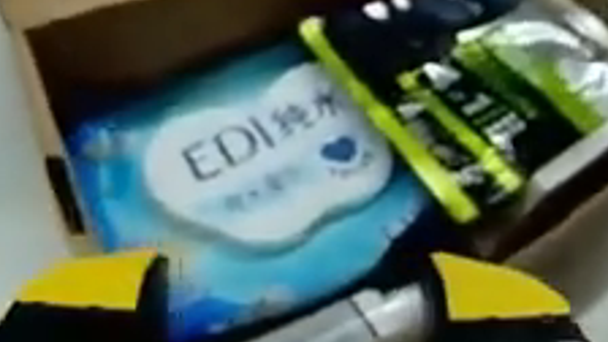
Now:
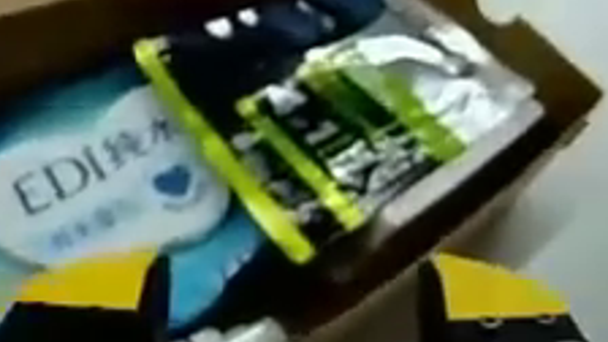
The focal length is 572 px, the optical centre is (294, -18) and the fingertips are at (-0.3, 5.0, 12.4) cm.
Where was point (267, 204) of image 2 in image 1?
[433, 167]
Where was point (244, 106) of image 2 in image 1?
[406, 80]
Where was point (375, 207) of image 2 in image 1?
[528, 172]
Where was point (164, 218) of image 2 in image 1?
[331, 183]
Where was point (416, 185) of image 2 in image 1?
[562, 154]
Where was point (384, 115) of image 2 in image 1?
[532, 90]
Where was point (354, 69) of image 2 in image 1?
[501, 49]
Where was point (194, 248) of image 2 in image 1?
[357, 211]
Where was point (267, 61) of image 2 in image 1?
[423, 40]
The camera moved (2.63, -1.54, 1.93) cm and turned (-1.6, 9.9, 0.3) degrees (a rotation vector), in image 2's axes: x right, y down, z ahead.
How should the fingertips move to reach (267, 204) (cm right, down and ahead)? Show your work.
In image 1: (433, 167)
Lens distortion: too large to triangulate
Depth by eye ≈ 19.4 cm
Right of the camera ≈ -1.0 cm
Down from the camera ≈ 8.0 cm
From the fingertips = (right, down, depth) − fingertips = (-1.0, 8.0, 19.4) − (-0.3, 5.0, 12.4) = (-0.7, 3.0, 7.0) cm
If I closed now, would that point be between the fingertips? no
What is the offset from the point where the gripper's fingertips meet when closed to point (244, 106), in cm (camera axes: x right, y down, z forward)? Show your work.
In image 1: (406, 80)
Lens distortion: small
Without the rotation = (406, 80) rotated by (1.6, -9.9, -0.3) degrees = (306, 62)
Shift in x = 306 − 244 = 62 px
Pixels from centre = 306 − 294 = 12 px
Depth = (focal length × move right − pixels from centre × move ahead) / shift = (572 × 2.63 − 12 × 1.93) / 62 = (1504.36 − 23.16) / 62 = 1481.2 / 62 = 23.9 cm
Right of the camera = (x − centre x) × depth / focal length = (244 − 294) × 23.9 / 572 = -2.1 cm
Down from the camera = (y − centre y) × depth / focal length = (106 − (-18)) × 23.9 / 572 = 5.2 cm
From the fingertips = (right, down, depth) − fingertips = (-2.1, 5.2, 23.9) − (-0.3, 5.0, 12.4) = (-1.8, 0.2, 11.5) cm
If I closed now, would that point be between the fingertips? no
